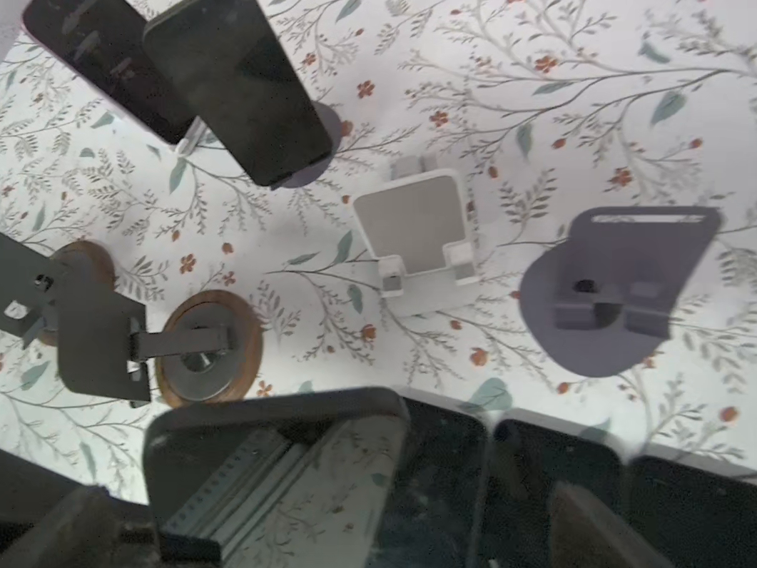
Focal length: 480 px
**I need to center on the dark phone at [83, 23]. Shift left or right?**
Left.

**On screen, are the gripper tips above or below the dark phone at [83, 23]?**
Below.

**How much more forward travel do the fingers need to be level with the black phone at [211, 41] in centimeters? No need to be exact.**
25 cm.

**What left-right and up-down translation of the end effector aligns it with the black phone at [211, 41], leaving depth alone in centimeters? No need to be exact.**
7 cm to the left, then 6 cm up.

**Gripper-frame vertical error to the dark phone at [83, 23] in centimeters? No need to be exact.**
6 cm up.

